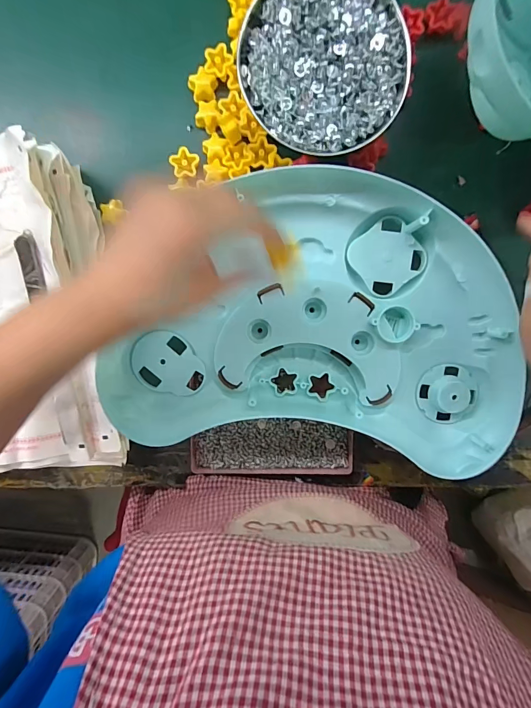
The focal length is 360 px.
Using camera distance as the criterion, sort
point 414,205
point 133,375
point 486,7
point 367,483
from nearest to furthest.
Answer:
point 486,7, point 414,205, point 133,375, point 367,483

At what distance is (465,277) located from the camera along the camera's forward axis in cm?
29.3

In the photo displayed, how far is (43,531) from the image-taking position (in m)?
1.108

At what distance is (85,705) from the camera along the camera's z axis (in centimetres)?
14.5

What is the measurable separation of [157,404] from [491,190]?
0.363 metres

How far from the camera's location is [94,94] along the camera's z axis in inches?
13.55

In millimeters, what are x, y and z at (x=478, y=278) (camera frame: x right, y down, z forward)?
(171, -61, 287)

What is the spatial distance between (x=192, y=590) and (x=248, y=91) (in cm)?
35.0

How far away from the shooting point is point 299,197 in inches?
11.29

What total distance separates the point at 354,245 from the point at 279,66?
15.4 cm

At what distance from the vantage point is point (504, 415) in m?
0.295

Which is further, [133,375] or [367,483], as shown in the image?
[367,483]

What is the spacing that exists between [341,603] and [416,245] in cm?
26.4

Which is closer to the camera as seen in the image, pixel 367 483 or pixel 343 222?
pixel 343 222

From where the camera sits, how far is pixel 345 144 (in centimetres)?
30.1

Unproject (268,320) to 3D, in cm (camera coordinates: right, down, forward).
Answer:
(0.2, -2.9, 31.2)

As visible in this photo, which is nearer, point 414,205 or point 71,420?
point 414,205

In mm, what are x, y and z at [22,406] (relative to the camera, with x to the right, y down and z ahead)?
(-158, 34, 233)

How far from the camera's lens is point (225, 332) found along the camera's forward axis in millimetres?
313

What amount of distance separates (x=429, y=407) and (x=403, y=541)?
121mm

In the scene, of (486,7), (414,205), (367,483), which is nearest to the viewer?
(486,7)

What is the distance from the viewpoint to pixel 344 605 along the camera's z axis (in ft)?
0.586

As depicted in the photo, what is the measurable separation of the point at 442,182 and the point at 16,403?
396mm
